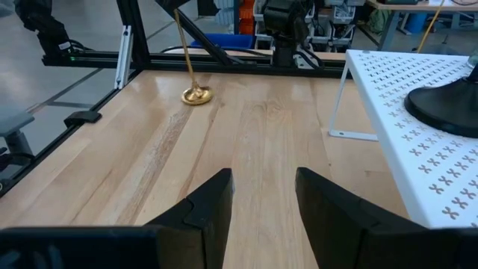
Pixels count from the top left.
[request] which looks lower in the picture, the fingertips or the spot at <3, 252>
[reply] The spot at <3, 252>.
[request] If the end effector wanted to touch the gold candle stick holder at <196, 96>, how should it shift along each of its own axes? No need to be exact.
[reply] 99 mm left; 41 mm down; 393 mm forward.
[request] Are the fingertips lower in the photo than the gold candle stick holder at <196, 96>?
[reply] Yes.
